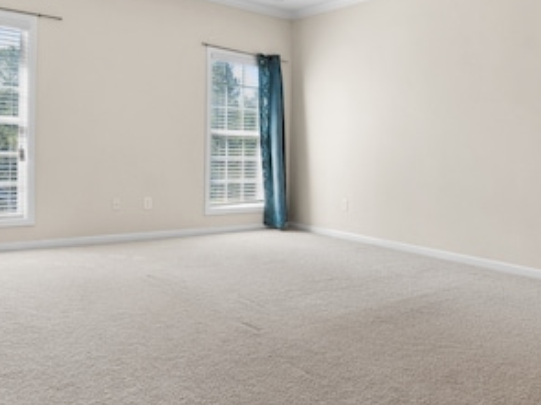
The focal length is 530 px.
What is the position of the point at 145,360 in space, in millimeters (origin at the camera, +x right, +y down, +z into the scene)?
(-560, 712, 2671)

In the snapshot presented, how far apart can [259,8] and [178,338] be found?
462 centimetres

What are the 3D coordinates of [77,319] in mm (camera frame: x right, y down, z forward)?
(-1068, 638, 3270)

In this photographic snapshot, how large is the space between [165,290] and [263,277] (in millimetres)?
760

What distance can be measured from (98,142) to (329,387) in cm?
400

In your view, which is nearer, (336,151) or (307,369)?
(307,369)

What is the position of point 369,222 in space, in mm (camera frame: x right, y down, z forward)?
(1109, 204, 5820)

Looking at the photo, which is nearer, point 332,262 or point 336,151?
point 332,262

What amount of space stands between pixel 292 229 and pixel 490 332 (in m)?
3.90

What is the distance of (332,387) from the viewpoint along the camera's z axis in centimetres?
233

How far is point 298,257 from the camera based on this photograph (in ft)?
16.5

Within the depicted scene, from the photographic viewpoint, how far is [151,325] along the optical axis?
316 cm

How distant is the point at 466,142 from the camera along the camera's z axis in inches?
186

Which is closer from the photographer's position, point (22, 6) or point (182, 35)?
point (22, 6)

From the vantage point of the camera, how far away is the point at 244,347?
2.82 metres

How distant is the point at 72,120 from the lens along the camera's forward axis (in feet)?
17.6

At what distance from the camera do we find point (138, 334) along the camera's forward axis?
9.90 feet

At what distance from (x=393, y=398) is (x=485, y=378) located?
1.57 ft

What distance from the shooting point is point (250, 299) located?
3.66 metres

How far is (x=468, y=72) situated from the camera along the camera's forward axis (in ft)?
15.2

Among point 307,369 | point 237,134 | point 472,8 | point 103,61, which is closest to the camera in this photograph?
point 307,369

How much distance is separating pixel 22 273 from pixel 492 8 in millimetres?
4429

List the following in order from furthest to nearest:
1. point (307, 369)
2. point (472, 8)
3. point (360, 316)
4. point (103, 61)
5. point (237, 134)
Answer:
1. point (237, 134)
2. point (103, 61)
3. point (472, 8)
4. point (360, 316)
5. point (307, 369)
